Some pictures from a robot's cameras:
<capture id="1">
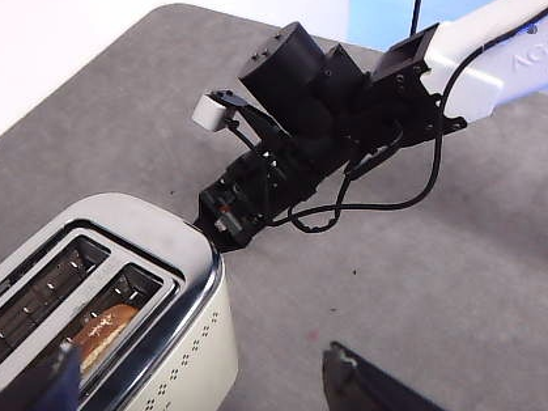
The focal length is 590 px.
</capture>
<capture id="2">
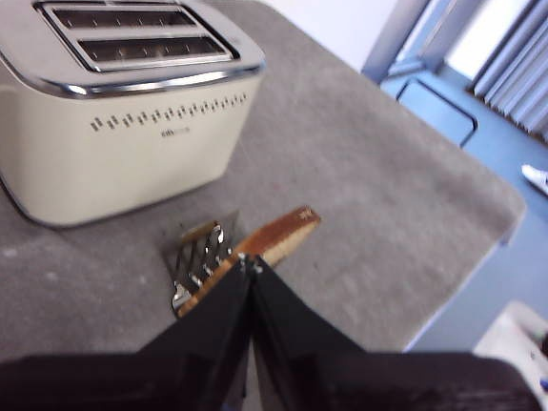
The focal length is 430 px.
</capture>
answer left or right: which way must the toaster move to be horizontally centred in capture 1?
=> right
